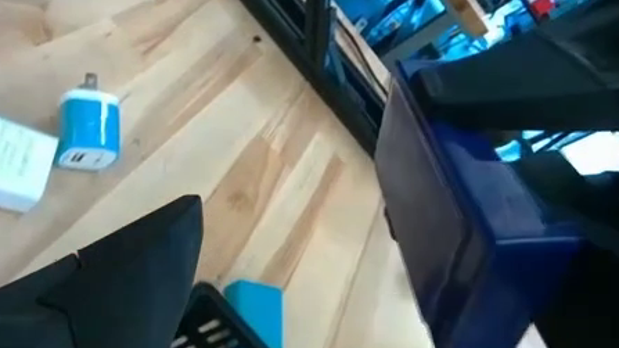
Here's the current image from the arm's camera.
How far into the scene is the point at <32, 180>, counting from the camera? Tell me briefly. 21.0 cm or so.
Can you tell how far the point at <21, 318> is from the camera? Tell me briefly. Maybe 5.5 cm.
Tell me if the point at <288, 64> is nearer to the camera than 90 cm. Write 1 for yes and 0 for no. 1
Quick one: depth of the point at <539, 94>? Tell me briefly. Roughly 8.8 cm.
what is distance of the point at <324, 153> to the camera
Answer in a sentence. That's 42.8 cm.
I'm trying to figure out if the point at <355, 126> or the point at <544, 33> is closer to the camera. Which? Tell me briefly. Going with the point at <544, 33>.
